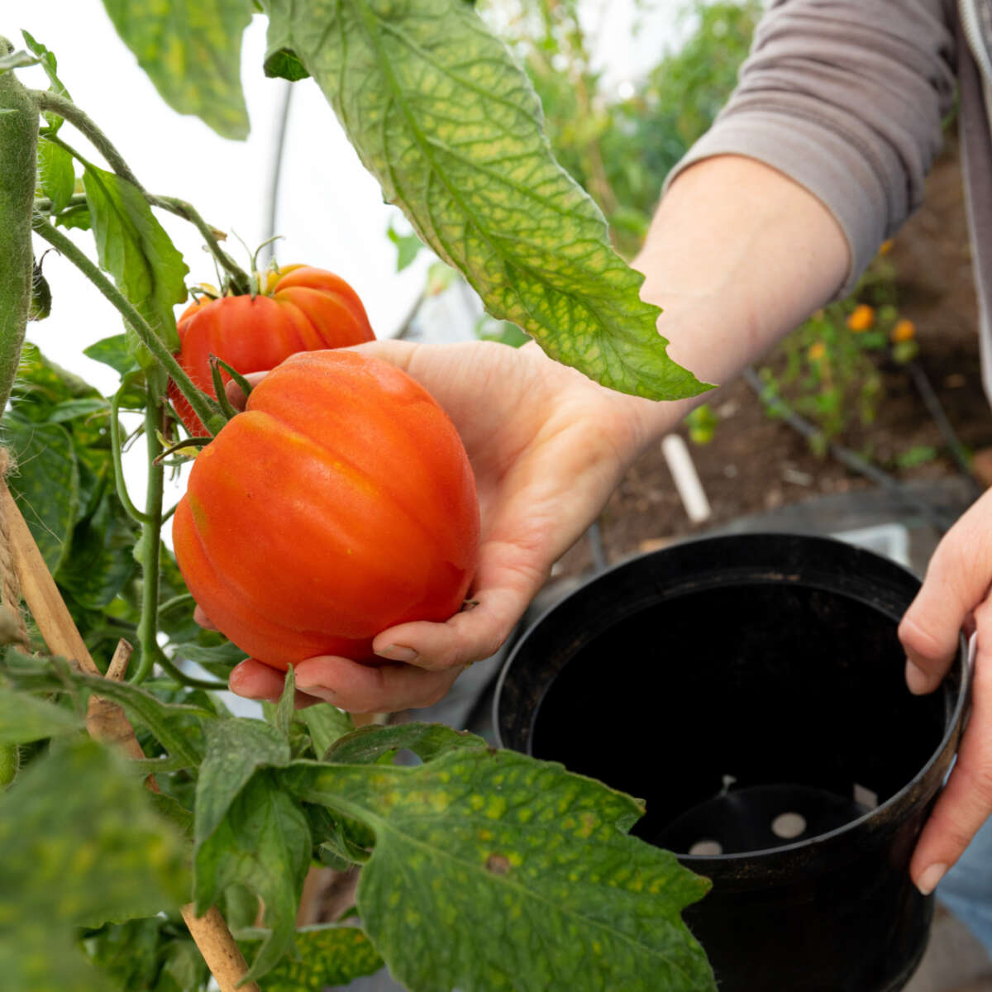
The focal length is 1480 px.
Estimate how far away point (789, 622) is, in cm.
62.2
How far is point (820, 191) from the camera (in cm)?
74.0
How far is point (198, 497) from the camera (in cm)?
48.1
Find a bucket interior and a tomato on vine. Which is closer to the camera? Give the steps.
Bucket interior: at (742, 716), depth ~ 66.1 cm
Tomato on vine: at (327, 512), depth ~ 47.4 cm
Depths: 47.4 < 66.1
Closer: tomato on vine
